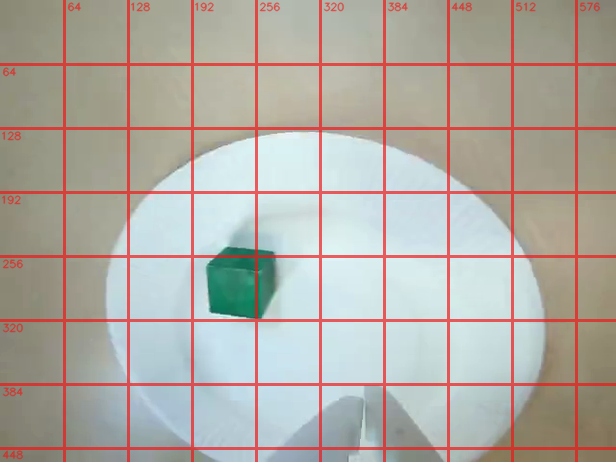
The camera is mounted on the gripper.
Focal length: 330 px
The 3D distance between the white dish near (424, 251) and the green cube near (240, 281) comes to 7.3 cm.
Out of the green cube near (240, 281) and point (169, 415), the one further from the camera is point (169, 415).
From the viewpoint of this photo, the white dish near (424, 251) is 13.3 cm away.
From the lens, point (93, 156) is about 13.7 cm away.
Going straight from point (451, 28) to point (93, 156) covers 13.9 cm.
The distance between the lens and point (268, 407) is 18.1 cm.
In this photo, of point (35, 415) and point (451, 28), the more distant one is point (35, 415).
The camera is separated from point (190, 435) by 18.7 cm.
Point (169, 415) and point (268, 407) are 5.5 cm apart.
